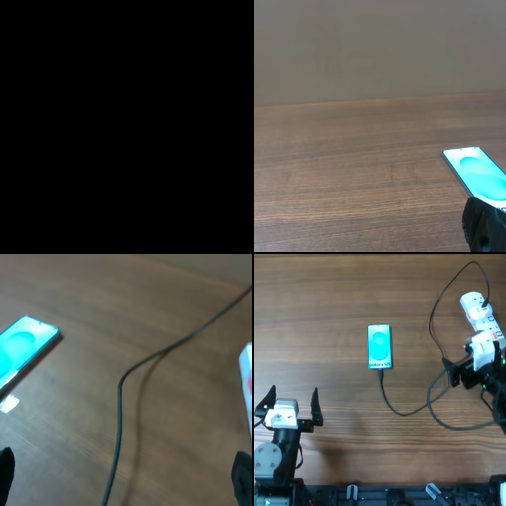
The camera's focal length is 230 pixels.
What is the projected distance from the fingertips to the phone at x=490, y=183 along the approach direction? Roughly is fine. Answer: 18 centimetres
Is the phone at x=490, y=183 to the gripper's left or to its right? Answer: right
